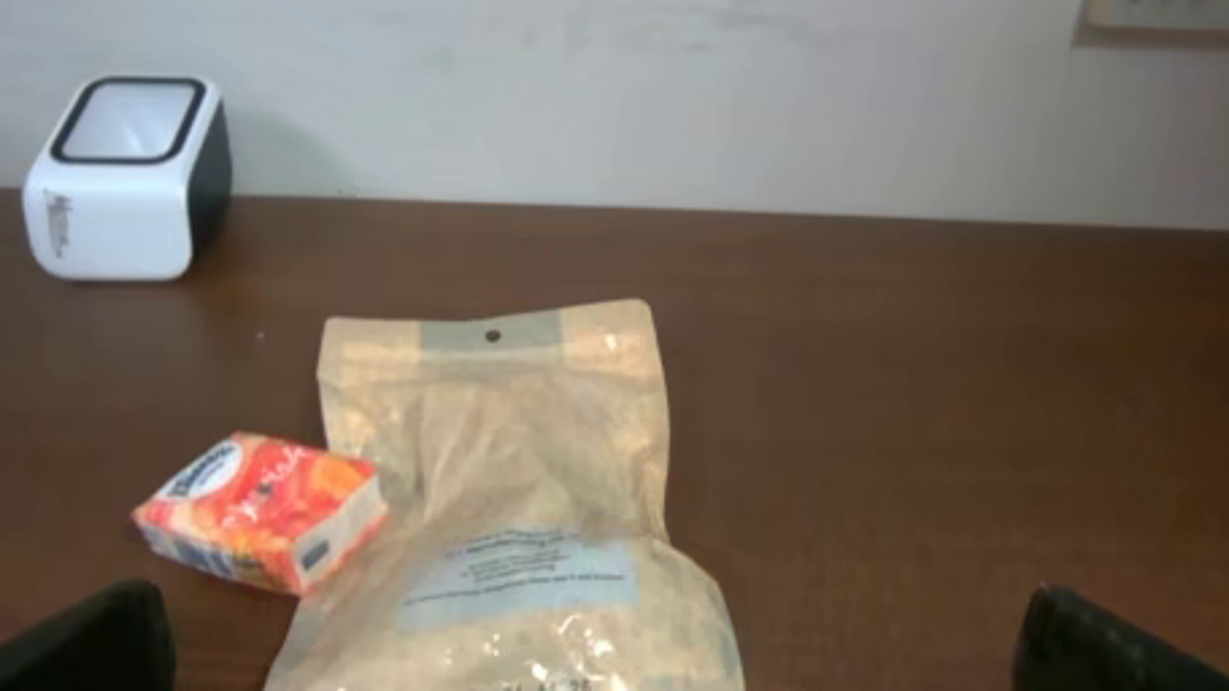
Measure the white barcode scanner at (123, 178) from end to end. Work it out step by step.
Physical size: about 11.8 cm
Edges: (28, 178), (230, 178)
Apparent size = 230 - 28 = 202 px
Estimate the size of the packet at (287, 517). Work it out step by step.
Physical size: about 7.5 cm
Edges: (166, 485), (364, 538)
Apparent size = sqrt((364 - 166)^2 + (538 - 485)^2) = 205 px
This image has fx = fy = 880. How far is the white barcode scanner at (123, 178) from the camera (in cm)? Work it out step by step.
Distance = focal length * physical size / apparent size = 880 * 11.8 / 202 = 51.4 cm
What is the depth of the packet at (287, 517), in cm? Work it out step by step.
Distance = focal length * physical size / apparent size = 880 * 7.5 / 205 = 32.2 cm
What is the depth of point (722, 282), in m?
0.54
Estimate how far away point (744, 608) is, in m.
0.31
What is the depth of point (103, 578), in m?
0.32
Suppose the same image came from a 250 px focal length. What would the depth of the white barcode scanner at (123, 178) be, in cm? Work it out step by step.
Distance = focal length * physical size / apparent size = 250 * 11.8 / 202 = 14.6 cm
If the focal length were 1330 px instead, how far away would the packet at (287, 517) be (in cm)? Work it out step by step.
Distance = focal length * physical size / apparent size = 1330 * 7.5 / 205 = 48.7 cm
